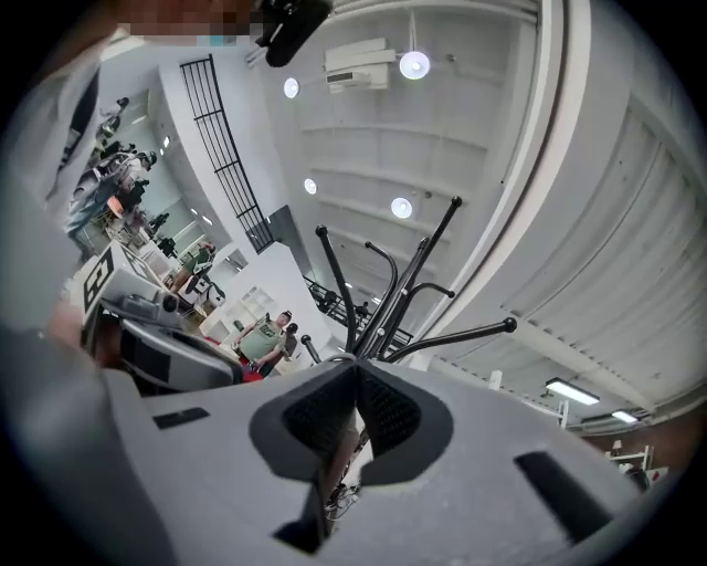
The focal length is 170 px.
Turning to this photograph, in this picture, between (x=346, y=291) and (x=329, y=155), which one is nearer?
(x=346, y=291)

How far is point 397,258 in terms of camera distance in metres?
6.007

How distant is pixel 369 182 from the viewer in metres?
4.535

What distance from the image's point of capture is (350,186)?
498.3cm

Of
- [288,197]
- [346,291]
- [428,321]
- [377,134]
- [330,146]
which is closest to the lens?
[346,291]

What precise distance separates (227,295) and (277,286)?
1576 mm

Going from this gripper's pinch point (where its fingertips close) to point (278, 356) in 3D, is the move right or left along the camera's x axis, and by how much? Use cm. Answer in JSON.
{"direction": "left", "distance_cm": 119.0}

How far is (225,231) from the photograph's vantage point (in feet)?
14.005

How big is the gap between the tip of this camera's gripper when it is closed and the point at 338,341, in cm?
528.5

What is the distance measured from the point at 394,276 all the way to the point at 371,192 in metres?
5.126

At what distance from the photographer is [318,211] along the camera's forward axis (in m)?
6.650

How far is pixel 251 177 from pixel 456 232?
622.7cm

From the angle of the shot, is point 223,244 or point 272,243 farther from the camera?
point 272,243

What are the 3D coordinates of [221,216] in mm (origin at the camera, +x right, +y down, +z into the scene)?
(-3816, -1794, 3916)

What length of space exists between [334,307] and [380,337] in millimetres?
5898

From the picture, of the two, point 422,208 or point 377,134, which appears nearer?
point 377,134

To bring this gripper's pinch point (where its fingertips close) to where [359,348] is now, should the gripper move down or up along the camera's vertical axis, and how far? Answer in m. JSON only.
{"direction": "down", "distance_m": 0.057}

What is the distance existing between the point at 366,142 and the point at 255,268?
194.49 inches

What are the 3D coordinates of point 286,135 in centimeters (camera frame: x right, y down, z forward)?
(-211.4, -450.4, 410.0)

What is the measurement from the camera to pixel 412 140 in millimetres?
3102

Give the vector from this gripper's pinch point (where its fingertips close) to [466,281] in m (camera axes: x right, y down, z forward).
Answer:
(1.125, -0.022, 1.363)

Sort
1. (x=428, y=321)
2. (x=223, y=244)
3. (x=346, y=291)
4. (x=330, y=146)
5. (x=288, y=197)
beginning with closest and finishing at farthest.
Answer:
(x=346, y=291)
(x=428, y=321)
(x=330, y=146)
(x=223, y=244)
(x=288, y=197)

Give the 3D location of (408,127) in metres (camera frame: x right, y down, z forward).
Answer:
(1.226, -3.396, 2.906)

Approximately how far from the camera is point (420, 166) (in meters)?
3.462

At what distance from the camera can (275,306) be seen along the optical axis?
13.347 feet

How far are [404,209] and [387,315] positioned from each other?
3.963m

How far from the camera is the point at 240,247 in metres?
4.819
